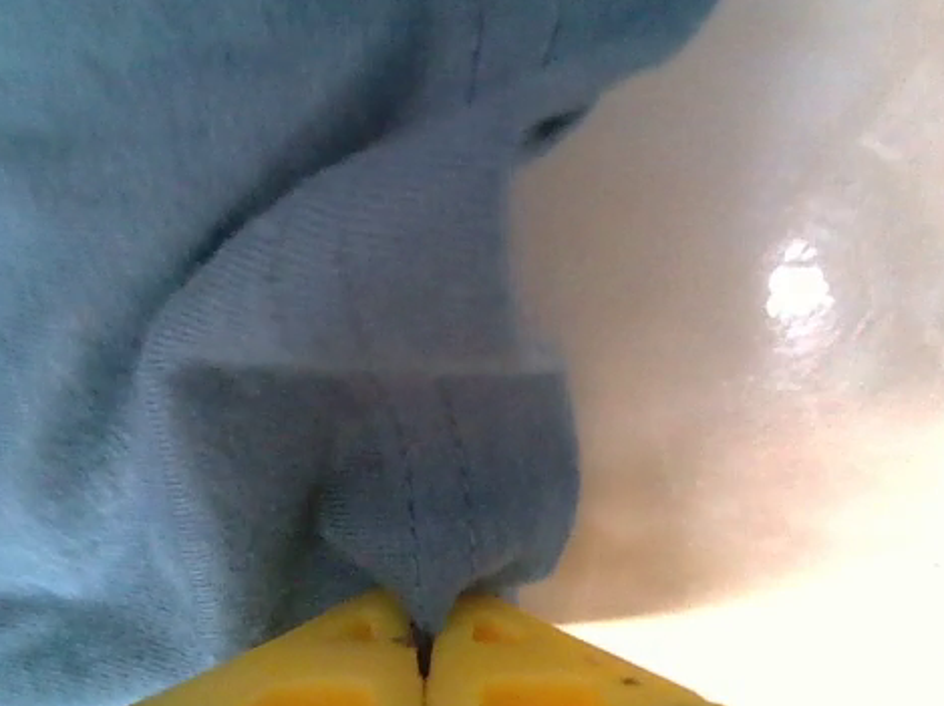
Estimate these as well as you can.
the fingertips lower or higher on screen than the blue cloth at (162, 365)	lower
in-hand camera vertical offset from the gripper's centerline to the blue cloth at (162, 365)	up 0.034m
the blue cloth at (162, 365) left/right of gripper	left
